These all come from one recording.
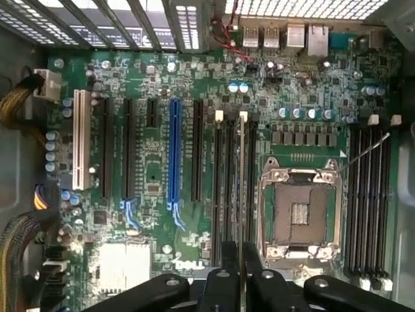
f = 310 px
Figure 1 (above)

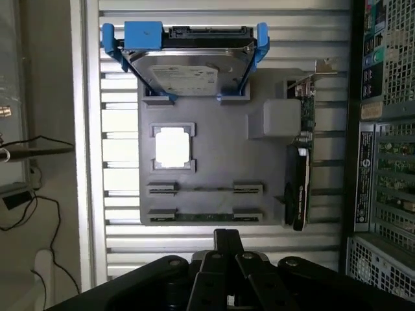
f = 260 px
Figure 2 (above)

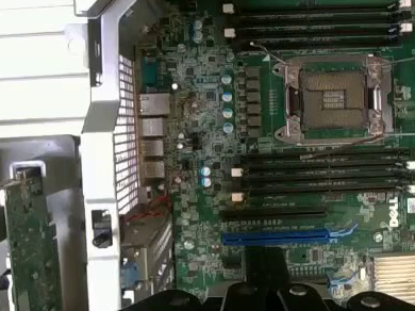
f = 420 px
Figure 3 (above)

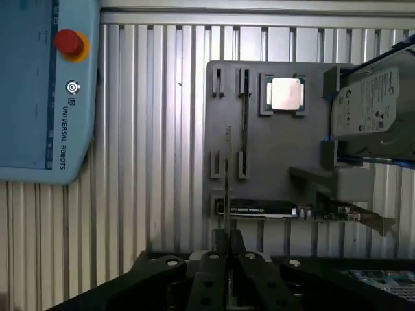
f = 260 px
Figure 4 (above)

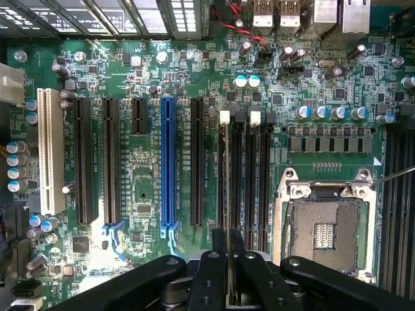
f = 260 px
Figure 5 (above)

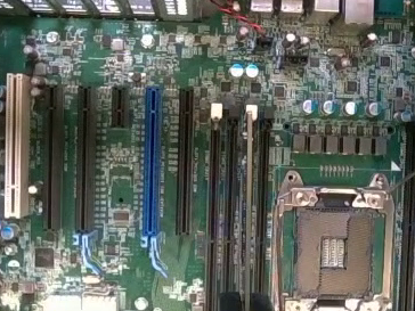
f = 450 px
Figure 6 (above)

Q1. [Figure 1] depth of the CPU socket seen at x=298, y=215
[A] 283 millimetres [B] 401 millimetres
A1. A

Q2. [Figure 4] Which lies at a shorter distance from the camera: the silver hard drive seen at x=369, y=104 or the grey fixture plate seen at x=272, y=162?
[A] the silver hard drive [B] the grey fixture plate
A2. A

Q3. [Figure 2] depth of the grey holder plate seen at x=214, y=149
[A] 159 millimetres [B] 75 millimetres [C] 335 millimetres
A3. C

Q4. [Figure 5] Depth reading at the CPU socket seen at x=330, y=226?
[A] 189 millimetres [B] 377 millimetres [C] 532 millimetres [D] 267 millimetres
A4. A

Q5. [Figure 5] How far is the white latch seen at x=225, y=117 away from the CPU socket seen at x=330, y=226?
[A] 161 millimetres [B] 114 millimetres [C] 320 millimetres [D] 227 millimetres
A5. B

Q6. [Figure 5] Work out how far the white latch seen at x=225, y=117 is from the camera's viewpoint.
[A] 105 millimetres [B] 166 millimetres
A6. B

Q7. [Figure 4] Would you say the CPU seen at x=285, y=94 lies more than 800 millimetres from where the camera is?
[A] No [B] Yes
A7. A

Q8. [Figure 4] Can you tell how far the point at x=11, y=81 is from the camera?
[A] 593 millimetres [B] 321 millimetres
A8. B

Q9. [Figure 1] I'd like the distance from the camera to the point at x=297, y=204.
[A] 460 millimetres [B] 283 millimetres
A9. B

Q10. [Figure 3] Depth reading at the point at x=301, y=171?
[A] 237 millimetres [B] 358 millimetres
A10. B

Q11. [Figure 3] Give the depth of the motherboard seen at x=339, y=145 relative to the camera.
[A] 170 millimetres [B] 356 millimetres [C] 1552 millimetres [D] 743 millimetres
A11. B

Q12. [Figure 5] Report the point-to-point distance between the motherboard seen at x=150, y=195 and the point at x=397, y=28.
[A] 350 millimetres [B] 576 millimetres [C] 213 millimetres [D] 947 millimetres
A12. C

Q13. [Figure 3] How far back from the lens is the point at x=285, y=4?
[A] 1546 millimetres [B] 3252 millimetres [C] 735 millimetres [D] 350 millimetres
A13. D

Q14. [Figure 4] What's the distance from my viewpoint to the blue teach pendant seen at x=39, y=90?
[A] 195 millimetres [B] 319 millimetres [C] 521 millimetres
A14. B

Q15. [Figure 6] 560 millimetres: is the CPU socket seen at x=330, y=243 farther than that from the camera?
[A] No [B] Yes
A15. A

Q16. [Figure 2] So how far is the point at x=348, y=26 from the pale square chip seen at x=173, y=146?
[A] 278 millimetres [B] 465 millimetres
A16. A

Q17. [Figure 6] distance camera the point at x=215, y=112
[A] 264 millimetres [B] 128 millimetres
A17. A

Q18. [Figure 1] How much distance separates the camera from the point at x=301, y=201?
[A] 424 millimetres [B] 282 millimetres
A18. B

